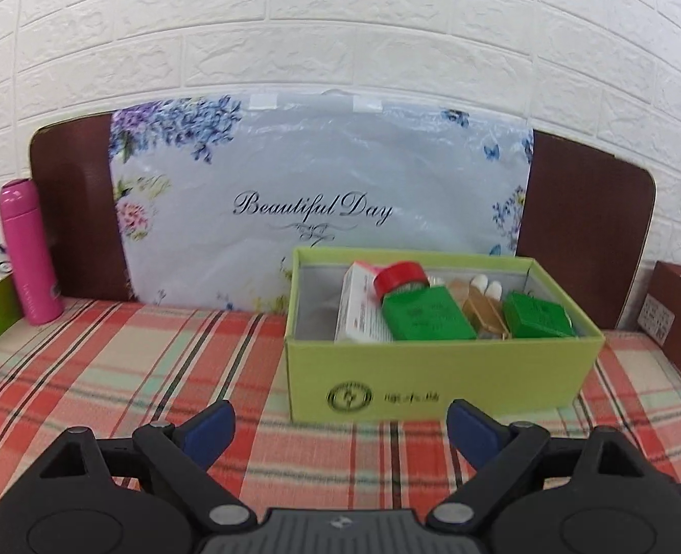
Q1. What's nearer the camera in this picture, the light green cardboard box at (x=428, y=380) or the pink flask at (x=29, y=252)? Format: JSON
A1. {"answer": "light green cardboard box"}

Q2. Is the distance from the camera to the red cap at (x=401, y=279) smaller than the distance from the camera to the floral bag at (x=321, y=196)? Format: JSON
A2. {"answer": true}

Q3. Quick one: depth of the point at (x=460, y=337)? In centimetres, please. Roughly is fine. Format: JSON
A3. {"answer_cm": 29}

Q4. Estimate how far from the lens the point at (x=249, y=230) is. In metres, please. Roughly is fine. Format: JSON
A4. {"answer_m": 0.42}

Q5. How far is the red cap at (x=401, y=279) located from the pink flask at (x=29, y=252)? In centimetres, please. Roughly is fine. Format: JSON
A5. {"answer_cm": 46}

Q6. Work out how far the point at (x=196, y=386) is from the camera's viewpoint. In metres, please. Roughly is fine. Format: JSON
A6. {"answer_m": 0.33}

